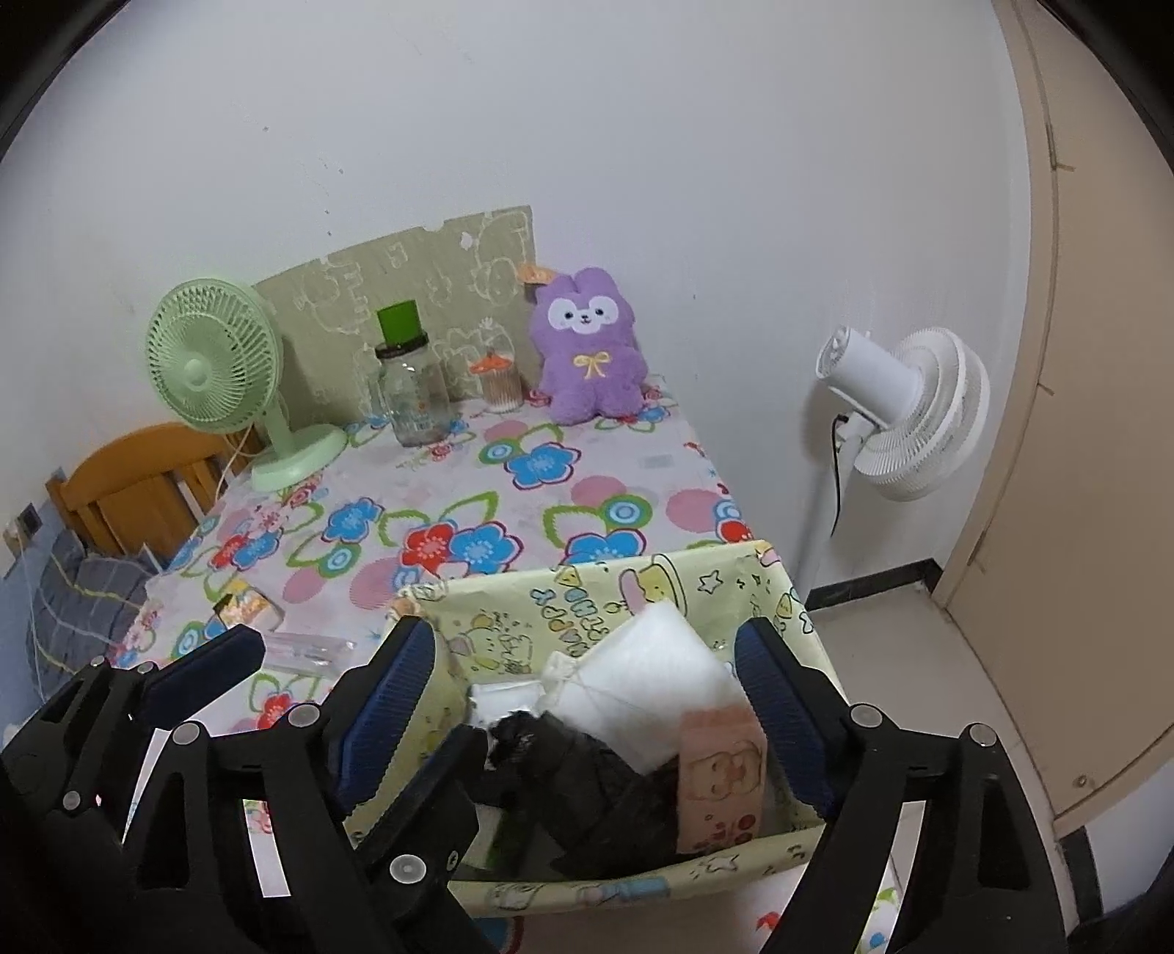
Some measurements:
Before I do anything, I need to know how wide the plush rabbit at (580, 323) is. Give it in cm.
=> That'd be about 12.2 cm.
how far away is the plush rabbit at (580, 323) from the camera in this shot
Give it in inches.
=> The plush rabbit at (580, 323) sits about 21.0 in away.
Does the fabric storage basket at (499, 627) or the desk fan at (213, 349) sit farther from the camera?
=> The desk fan is more distant.
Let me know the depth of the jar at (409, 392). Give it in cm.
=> Depth: 52.4 cm.
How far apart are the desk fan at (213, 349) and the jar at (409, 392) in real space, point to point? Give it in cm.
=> Somewhere around 26.4 cm.
